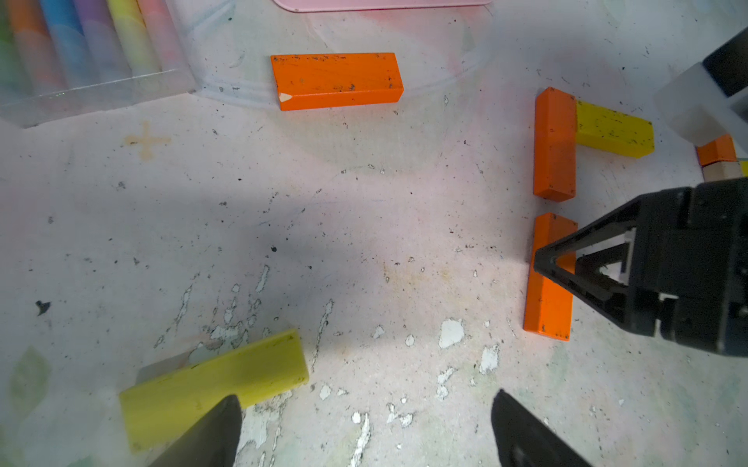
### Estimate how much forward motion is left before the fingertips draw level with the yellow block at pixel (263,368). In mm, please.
38 millimeters more.

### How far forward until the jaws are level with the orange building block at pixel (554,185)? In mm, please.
I'd say 145 millimeters.

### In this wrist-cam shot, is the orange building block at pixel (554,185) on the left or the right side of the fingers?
Right!

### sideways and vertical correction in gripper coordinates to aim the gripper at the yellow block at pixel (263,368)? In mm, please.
Aligning the claw with the yellow block at pixel (263,368) in the end effector's frame takes 55 millimeters to the left and 31 millimeters down.

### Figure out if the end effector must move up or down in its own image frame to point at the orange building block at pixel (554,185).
It has to go up to point at the orange building block at pixel (554,185).

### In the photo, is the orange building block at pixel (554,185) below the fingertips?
No.

